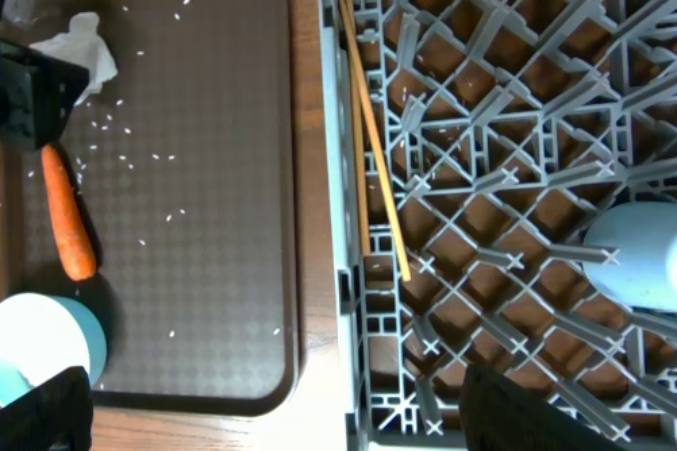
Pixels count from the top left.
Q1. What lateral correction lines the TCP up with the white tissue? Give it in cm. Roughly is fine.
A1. left 19

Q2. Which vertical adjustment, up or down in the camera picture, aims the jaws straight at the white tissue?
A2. up

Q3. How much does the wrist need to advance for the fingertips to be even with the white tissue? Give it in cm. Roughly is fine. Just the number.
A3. 38

